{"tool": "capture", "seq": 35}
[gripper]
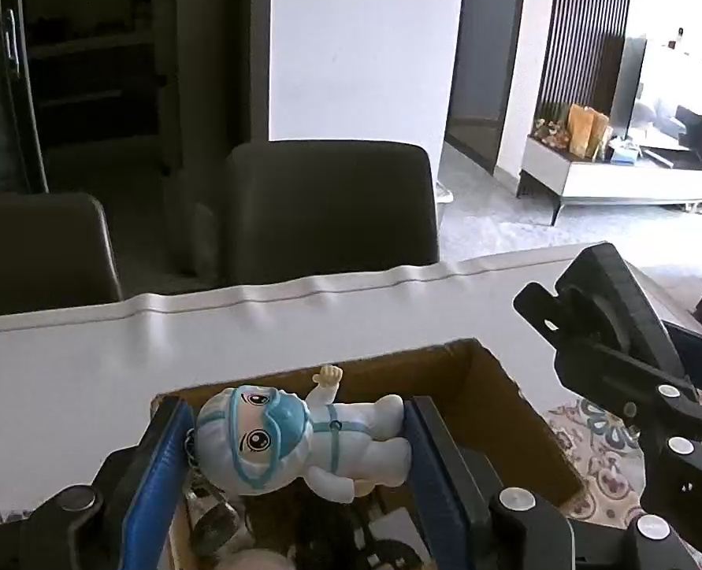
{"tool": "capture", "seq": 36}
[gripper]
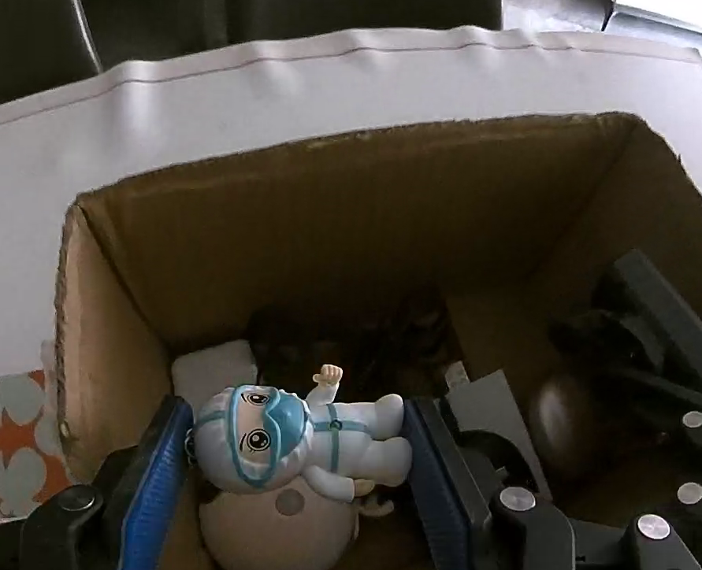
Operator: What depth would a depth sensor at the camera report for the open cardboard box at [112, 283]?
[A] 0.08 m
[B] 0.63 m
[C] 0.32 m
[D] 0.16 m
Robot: D
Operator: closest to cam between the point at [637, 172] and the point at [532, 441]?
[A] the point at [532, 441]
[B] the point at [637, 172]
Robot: B
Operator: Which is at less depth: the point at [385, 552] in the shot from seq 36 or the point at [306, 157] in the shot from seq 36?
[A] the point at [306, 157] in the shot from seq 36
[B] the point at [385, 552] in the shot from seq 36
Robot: A
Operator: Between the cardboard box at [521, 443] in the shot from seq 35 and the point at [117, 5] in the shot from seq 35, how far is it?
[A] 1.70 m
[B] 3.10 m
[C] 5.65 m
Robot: B
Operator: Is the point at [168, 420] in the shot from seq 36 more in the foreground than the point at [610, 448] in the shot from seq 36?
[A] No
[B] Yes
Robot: B
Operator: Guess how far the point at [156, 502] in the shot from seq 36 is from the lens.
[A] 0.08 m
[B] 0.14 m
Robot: A
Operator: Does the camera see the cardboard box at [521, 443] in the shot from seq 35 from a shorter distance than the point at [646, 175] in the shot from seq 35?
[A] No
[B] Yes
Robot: B
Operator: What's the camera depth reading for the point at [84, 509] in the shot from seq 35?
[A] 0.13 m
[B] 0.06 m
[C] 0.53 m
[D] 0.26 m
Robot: B
